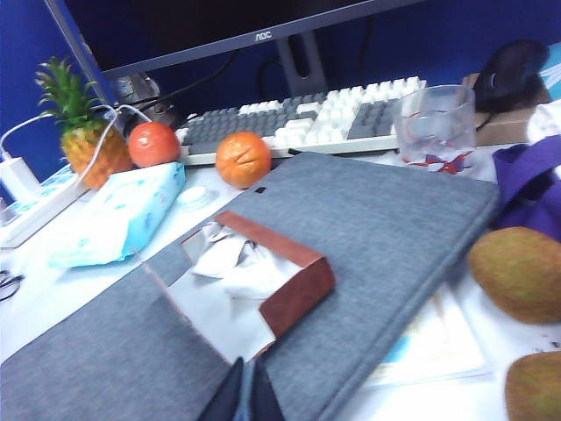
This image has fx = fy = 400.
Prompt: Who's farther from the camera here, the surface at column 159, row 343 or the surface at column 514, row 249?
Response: The surface at column 159, row 343.

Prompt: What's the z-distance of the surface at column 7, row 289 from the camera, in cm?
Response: 52.3 centimetres.

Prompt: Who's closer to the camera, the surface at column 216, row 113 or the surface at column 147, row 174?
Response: The surface at column 147, row 174.

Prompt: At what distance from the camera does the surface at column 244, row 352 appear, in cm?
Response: 28.0 centimetres.

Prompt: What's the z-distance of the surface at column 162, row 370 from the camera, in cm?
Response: 30.0 centimetres.

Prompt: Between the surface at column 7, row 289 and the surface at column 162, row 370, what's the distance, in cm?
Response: 35.3 centimetres.

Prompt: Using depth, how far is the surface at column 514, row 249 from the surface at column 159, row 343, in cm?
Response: 27.3 centimetres.

